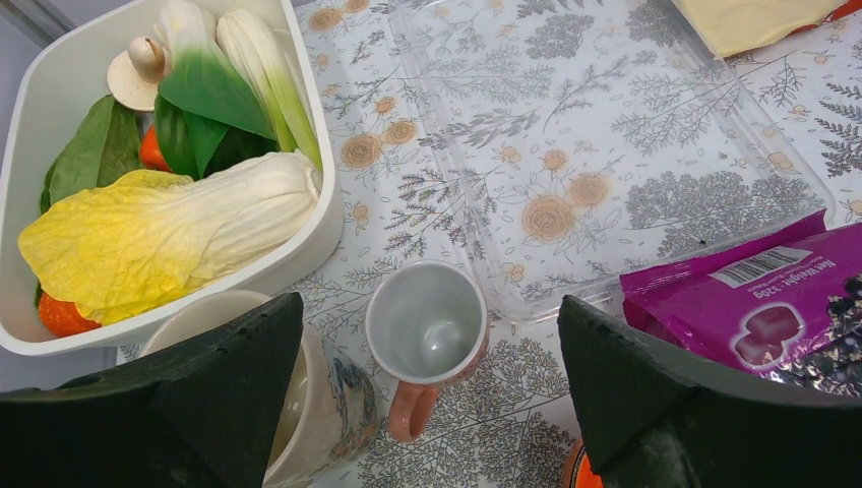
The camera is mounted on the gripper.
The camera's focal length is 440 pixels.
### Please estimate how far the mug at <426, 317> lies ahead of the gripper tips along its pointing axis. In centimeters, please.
8.4 centimetres in the pointing direction.

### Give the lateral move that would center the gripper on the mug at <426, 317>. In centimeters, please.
Probably 0.3 centimetres to the left.

